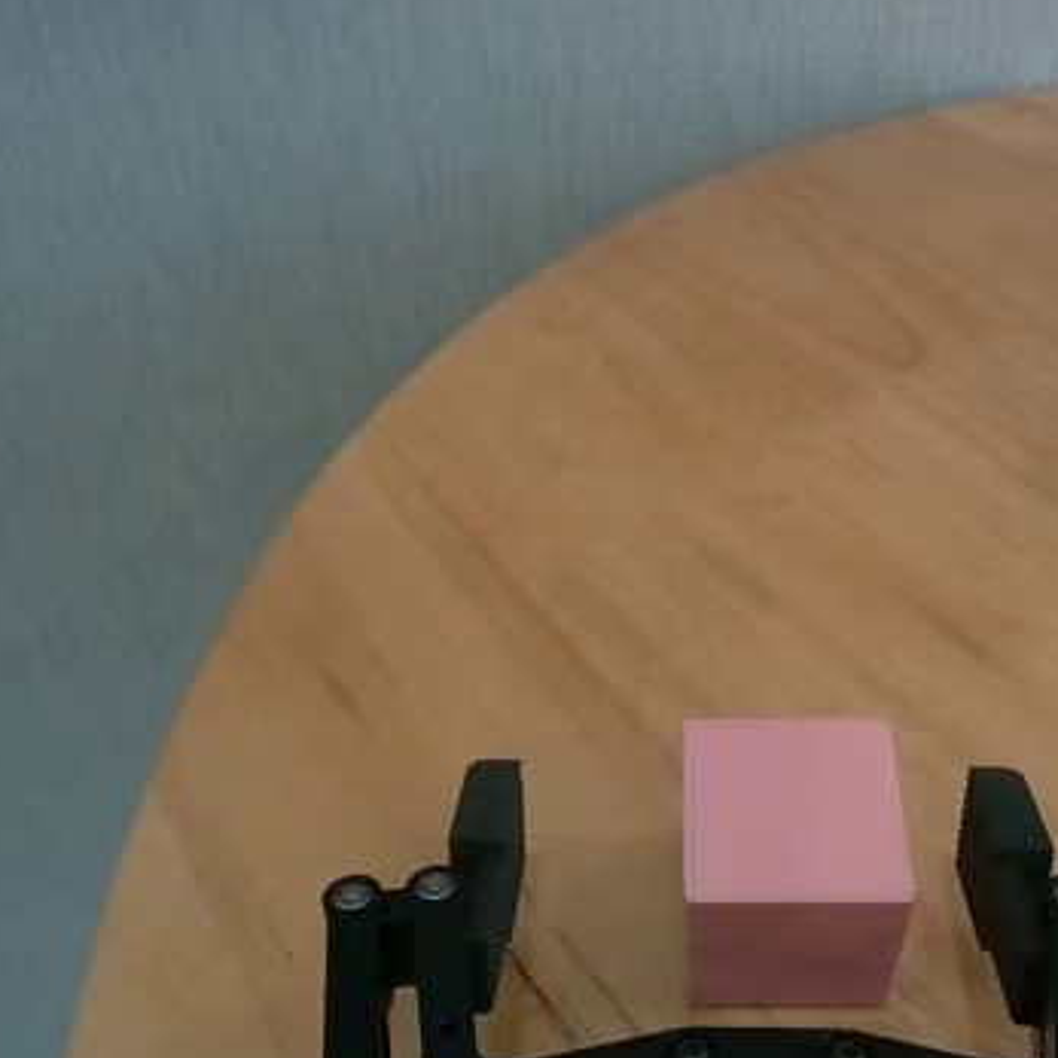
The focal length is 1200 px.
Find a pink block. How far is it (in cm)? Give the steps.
Location: (794, 824)
Opposite edges: (798, 721), (798, 1004)
Size in the image = 1004 - 721 = 283 px
True size ~ 4.1 cm
Depth = focal length * true size / size in the image = 1200 * 4.1 / 283 = 17.4 cm
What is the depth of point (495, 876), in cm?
15.8
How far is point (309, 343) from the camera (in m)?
0.45
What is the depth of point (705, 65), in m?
0.40
